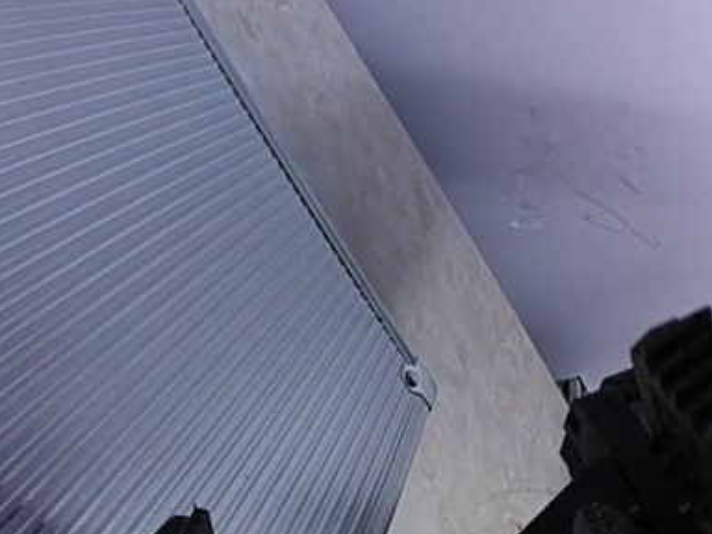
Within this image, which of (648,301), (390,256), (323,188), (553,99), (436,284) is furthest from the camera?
(648,301)

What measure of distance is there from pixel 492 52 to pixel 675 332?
0.541m

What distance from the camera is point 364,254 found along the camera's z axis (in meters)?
0.395

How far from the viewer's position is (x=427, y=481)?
34.0cm

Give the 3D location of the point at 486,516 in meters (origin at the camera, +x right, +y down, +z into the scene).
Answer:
(0.078, 0.154, 0.377)

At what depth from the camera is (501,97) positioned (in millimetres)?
614

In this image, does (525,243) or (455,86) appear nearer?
(455,86)

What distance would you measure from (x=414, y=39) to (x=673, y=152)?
0.281 meters

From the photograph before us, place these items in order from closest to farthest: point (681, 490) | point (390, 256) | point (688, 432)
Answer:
point (688, 432) → point (681, 490) → point (390, 256)

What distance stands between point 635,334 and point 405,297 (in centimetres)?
37.6

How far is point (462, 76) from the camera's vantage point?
2.023 feet

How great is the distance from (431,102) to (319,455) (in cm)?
52.0

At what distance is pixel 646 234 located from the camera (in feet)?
2.045

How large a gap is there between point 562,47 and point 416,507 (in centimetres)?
45.1

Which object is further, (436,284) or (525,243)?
(525,243)

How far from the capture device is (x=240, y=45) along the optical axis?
1.232 feet

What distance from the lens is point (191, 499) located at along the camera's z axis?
12.7 cm

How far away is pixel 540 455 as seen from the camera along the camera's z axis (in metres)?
0.504

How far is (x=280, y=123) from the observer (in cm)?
37.9

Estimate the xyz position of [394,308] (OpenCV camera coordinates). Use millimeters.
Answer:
(23, 25, 396)

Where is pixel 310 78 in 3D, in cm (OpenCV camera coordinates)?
(-3.2, -13.1, 44.5)

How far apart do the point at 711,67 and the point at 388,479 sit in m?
0.540

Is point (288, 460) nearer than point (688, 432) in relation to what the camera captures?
No
